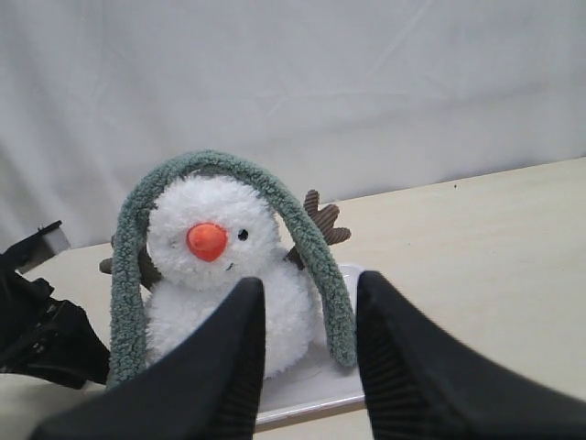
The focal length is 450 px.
The vector from pixel x=426, y=252 to the tray at x=316, y=386 has a length of 22.3 cm.
Depth-wise, pixel x=426, y=252 exceeds pixel x=222, y=313 by 43.6 cm.
The scene depth at pixel x=300, y=420 is 35.7 cm.
The tray at x=316, y=386 appears at a camera distance of 38.4 cm.
Along the camera's viewing axis, pixel x=353, y=395 is 36.6 cm out.
Pixel x=284, y=395 sits 38.2 cm from the camera.
The photo places pixel x=574, y=353 at a depth of 35.8 cm.
distance from pixel x=284, y=395 to pixel x=574, y=353 is roughly 23.4 cm
